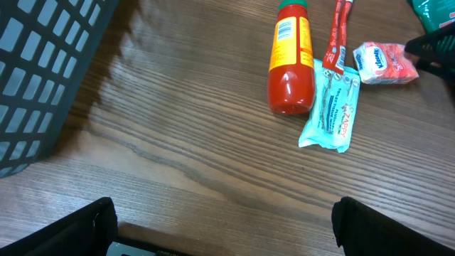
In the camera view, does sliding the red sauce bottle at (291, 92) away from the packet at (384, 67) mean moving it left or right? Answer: left
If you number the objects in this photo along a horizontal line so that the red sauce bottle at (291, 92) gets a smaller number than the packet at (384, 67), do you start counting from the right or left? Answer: left
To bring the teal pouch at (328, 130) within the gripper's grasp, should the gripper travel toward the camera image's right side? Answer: yes
